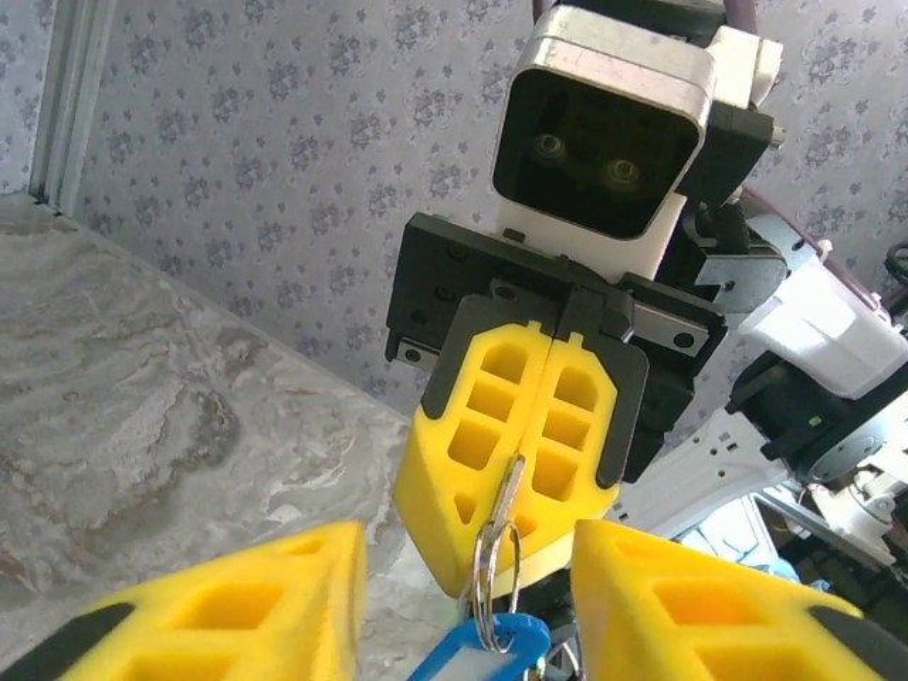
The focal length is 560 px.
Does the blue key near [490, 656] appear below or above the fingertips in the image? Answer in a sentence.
The blue key near [490, 656] appears below the fingertips in the image.
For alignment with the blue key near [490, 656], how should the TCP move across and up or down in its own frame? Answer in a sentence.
It's 0.5 cm to the right and 3.6 cm down.
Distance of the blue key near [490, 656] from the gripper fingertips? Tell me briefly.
3.7 cm away.
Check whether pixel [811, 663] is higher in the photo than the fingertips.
No.
